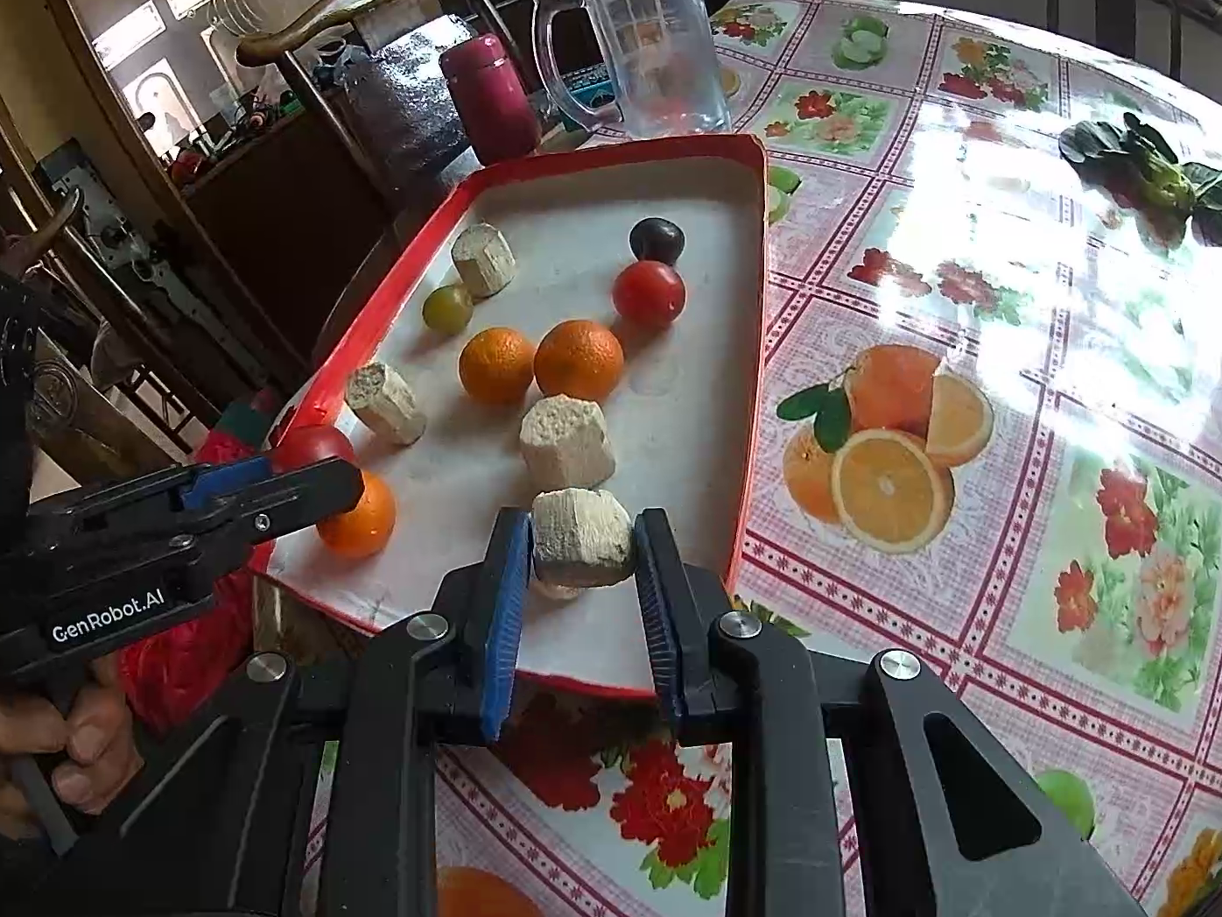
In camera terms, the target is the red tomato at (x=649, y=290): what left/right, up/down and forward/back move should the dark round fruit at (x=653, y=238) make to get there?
left 0.7 cm; down 3.2 cm; back 3.2 cm
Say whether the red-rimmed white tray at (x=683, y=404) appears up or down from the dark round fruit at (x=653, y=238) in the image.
down
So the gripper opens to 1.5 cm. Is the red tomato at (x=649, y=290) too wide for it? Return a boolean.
true
